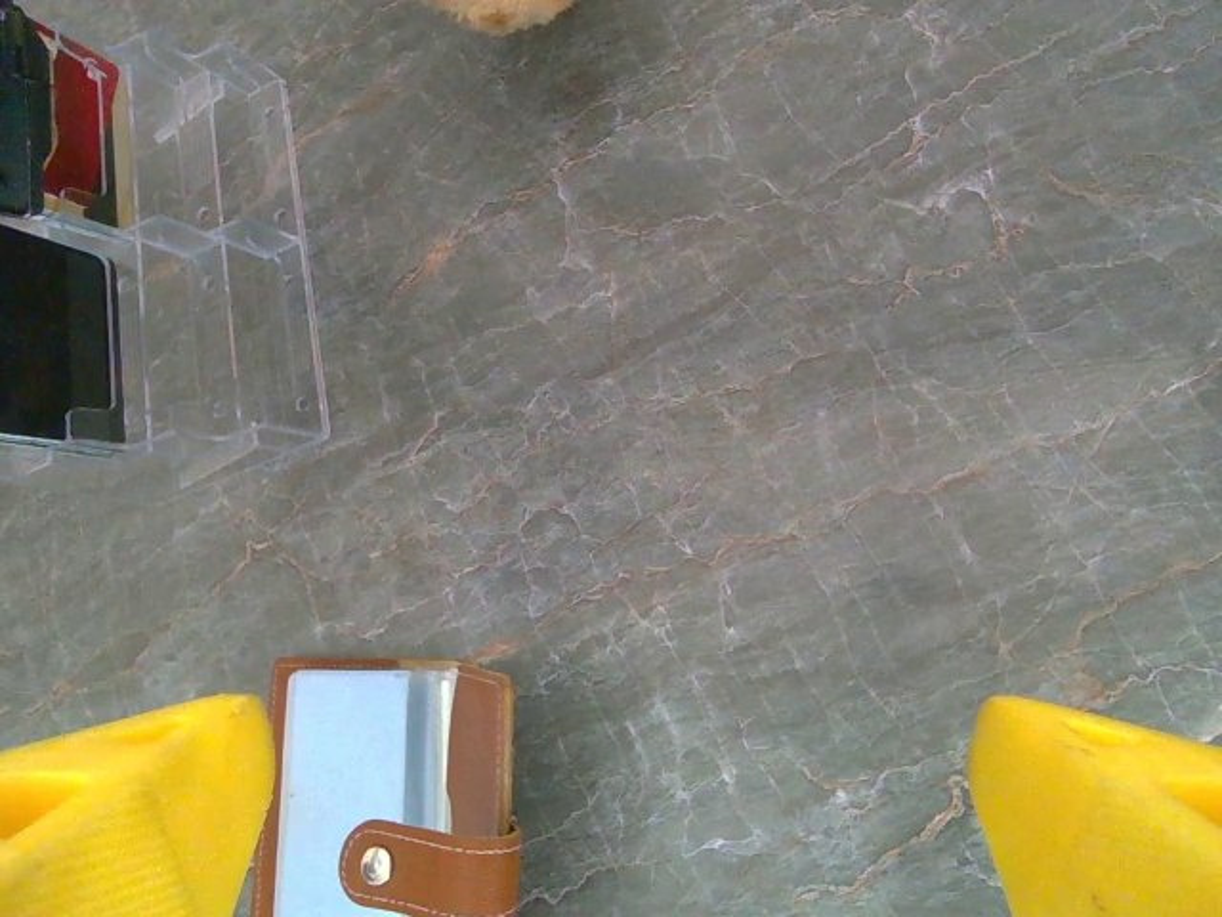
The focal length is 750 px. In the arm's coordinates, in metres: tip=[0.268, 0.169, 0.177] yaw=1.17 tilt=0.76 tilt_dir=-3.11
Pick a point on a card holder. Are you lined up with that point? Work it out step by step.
Card holder: at (396, 868)
Going straight down, the gripper lands at: (805, 662)
Offset right in the picture ≈ -0.098 m
Offset up in the picture ≈ -0.051 m
Picture right, in the arm's axes = (cos(yaw), sin(yaw)) = (cos(1.17), sin(1.17)) = (0.390, 0.921)
Picture up, in the arm's axes = (-sin(yaw), cos(yaw)) = (-0.921, 0.390)
Move = offset right × picture right + offset up × picture up = -0.098 × (0.390, 0.921) + (-0.051) × (-0.921, 0.390) = (0.009, -0.110) m
Goal = tip + move = (0.268, 0.169) + (0.009, -0.110) = (0.277, 0.059) m
Length of the move = √(0.009² + (-0.110)²) = 0.110 m
Lined up (within 0.02 m)? 0.110 ≥ 0.02, so no
